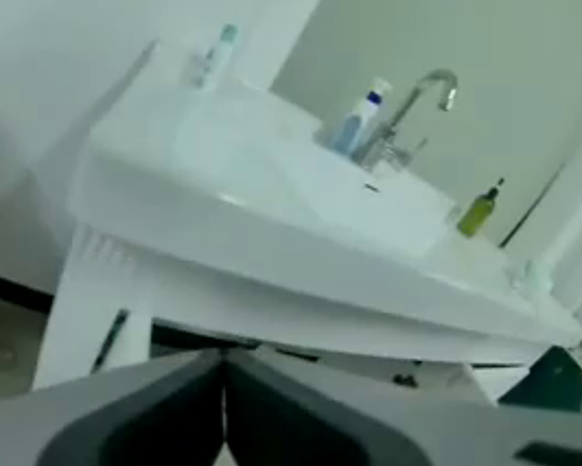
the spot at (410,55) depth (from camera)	87.0 cm
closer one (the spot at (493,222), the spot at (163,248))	The spot at (163,248)
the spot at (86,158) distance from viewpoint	13.5 cm
